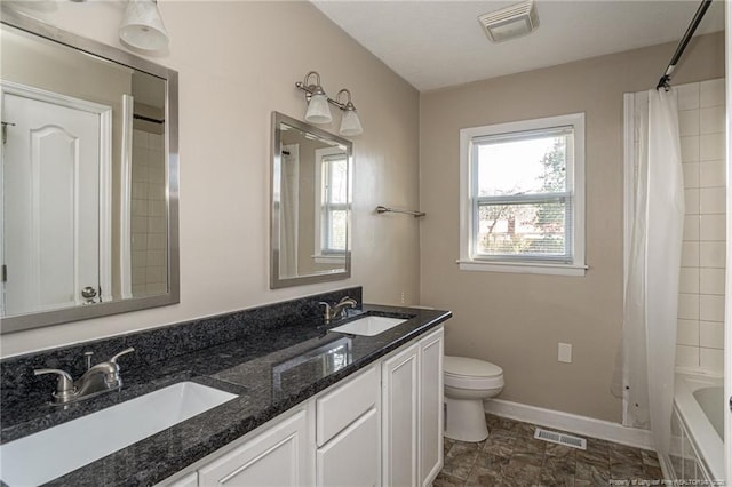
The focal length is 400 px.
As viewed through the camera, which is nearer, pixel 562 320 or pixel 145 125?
pixel 145 125

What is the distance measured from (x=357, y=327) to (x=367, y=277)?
1.76 feet

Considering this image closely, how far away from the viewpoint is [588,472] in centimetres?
216

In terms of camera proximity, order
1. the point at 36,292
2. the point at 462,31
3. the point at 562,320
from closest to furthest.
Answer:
the point at 36,292
the point at 462,31
the point at 562,320

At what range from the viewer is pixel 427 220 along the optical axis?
315cm

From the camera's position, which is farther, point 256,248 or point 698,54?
point 698,54

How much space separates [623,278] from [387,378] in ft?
5.97

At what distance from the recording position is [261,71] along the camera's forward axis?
5.60 ft

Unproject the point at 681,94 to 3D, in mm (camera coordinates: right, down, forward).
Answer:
(1812, -858, 2283)

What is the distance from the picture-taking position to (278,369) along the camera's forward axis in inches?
46.8

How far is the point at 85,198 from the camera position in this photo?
3.67 feet

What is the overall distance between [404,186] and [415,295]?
849 millimetres

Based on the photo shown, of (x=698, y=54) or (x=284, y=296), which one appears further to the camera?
(x=698, y=54)

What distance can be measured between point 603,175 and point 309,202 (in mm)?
1889

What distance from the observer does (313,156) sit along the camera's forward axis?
2049mm

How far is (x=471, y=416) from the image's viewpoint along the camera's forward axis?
98.2 inches

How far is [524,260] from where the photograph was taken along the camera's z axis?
9.18 ft

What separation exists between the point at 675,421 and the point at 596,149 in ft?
5.24

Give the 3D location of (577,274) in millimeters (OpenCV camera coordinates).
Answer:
(1390, 207, 2615)

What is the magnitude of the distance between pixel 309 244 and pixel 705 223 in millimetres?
2187

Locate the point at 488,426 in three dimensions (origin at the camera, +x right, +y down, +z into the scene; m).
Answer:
(0.83, 1.24, 2.68)

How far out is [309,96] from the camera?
1.97 metres

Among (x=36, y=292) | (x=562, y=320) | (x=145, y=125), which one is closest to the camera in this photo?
(x=36, y=292)
